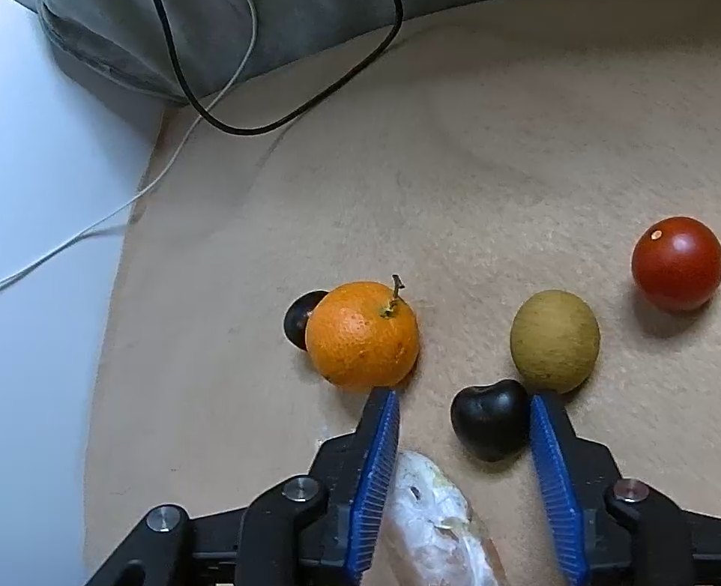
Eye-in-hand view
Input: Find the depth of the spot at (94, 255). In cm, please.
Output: 35.9
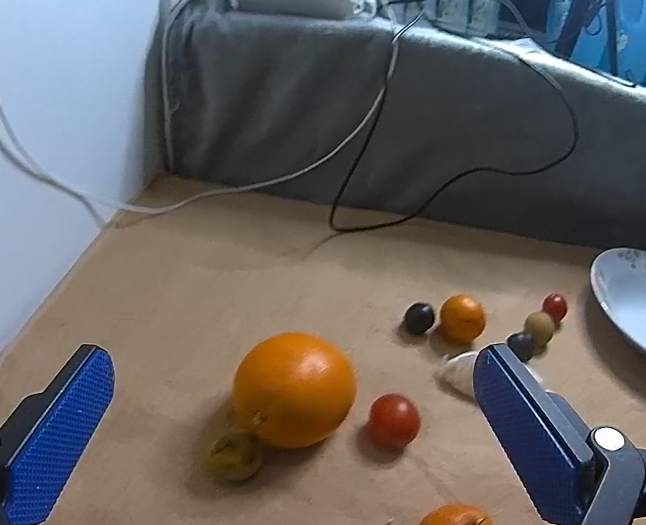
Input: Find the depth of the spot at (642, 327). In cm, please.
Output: 32.2
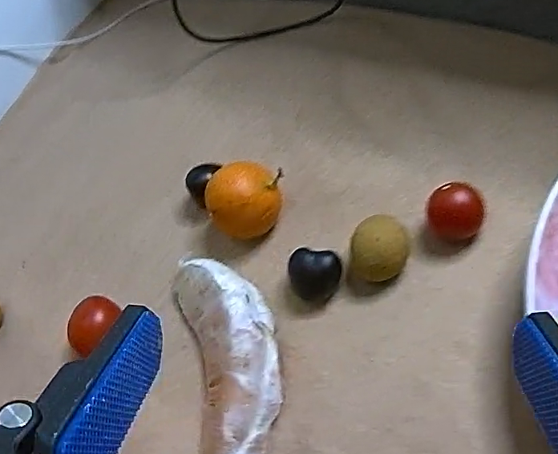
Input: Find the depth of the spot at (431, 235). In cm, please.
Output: 20.8
